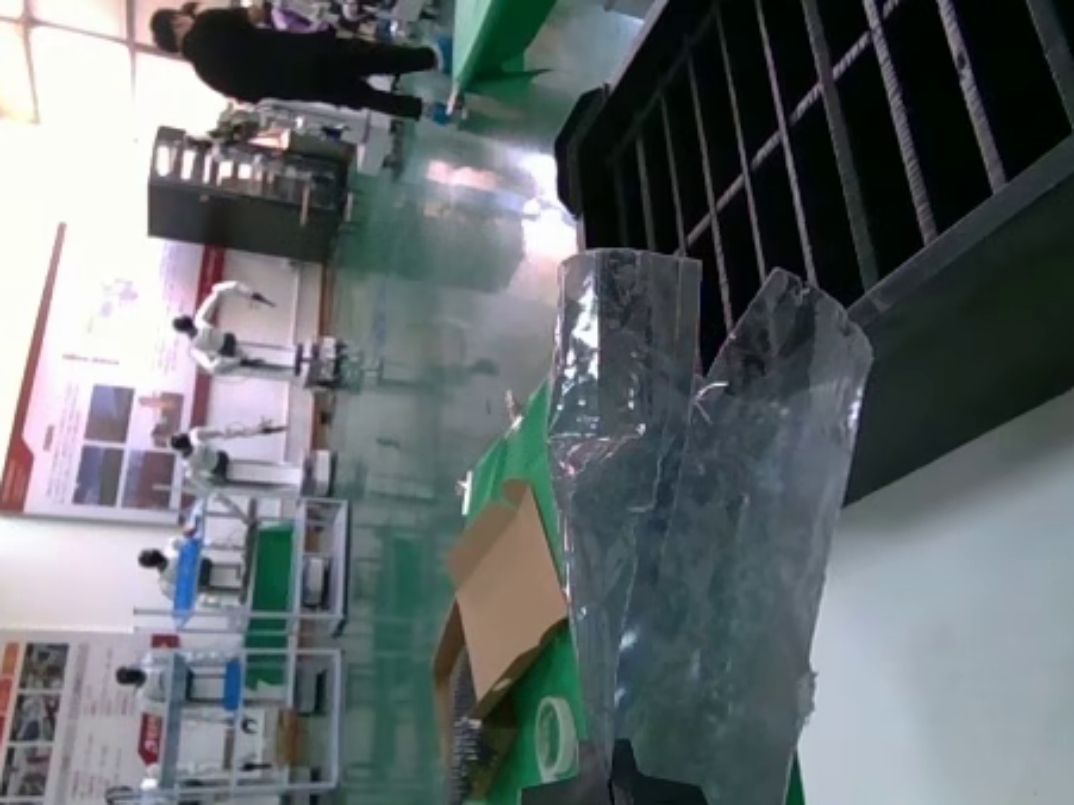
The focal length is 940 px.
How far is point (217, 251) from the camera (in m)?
8.170
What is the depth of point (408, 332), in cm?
570.6
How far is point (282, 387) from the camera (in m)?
7.899
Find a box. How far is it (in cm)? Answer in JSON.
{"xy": [510, 601], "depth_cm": 120.1}
